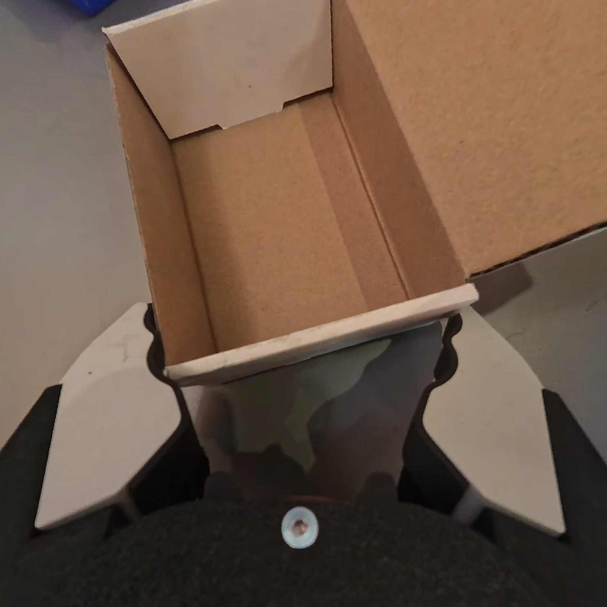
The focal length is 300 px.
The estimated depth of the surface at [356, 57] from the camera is 13.6 centimetres.
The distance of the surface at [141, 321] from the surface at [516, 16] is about 16.0 centimetres.
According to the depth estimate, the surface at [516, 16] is 10.3 centimetres from the camera.
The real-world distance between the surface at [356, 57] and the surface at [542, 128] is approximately 8.3 centimetres.
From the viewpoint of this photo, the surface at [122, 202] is 17.9 centimetres away.
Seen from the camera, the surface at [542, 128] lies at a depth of 9.5 centimetres.
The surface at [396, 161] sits 12.4 centimetres from the camera.
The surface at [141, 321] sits 10.4 centimetres from the camera.
